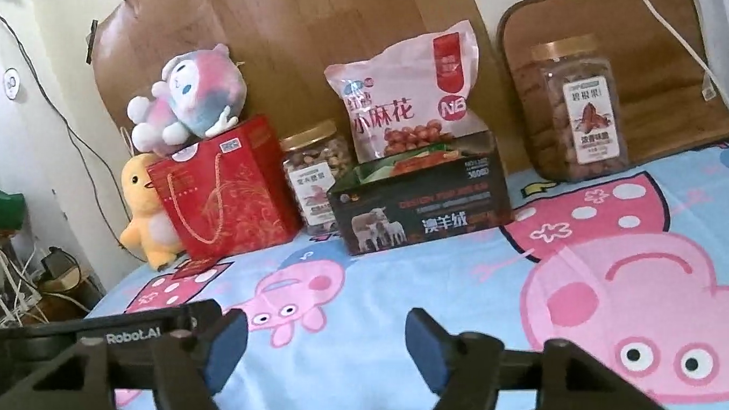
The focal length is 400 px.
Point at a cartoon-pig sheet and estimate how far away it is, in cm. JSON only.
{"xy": [644, 266], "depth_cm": 24.2}
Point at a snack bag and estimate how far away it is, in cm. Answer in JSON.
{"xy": [405, 98], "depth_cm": 54.0}
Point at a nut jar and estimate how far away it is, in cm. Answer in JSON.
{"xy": [318, 156], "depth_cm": 56.8}
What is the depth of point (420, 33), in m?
0.548
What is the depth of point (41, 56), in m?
0.731
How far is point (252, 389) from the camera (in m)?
0.315
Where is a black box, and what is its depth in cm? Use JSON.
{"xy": [459, 195], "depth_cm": 40.9}
